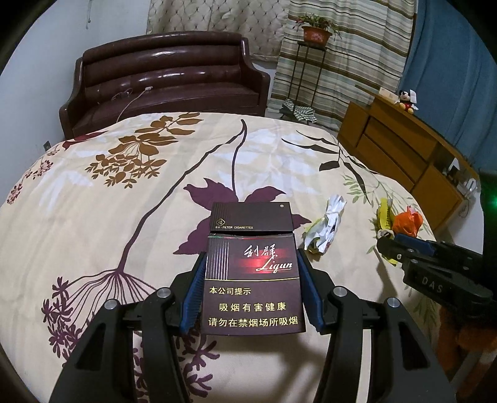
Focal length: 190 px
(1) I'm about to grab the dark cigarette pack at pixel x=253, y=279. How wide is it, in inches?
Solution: Approximately 2.1 inches
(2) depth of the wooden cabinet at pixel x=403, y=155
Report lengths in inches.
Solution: Approximately 39.7 inches
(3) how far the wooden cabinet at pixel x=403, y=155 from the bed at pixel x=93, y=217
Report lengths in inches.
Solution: Approximately 62.2 inches
